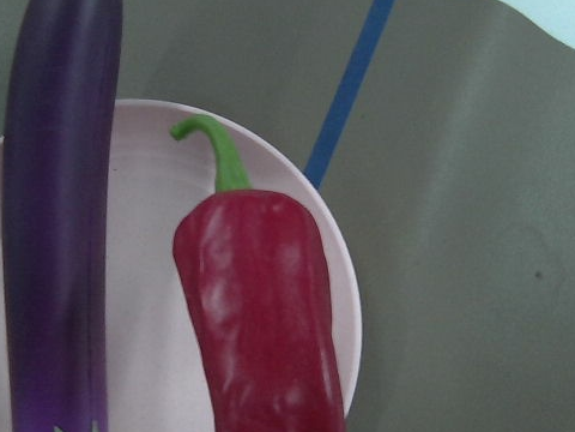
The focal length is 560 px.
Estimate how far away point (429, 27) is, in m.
0.287
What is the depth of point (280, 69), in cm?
28.3
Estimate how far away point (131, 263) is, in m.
0.265
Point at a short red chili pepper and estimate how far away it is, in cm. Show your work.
Position in the image: (249, 258)
Edges: (199, 341), (330, 315)
Apparent size = sqrt((330 - 199)**2 + (341 - 315)**2) = 134 px
Physical size ~ 3.0 cm
Depth = focal length * physical size / apparent size = 560 * 3.0 / 134 = 12.5 cm
